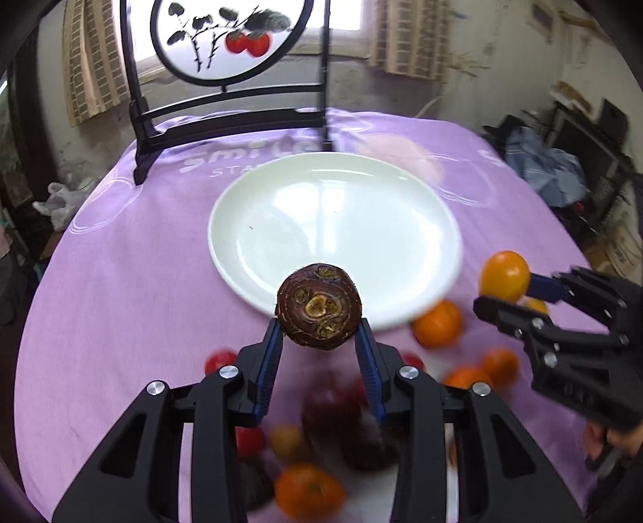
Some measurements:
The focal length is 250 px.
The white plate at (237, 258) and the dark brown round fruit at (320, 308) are 0.14 metres apart.
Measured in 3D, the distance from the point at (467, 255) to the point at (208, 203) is 0.32 metres.
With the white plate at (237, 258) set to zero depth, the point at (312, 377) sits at -0.05 metres.
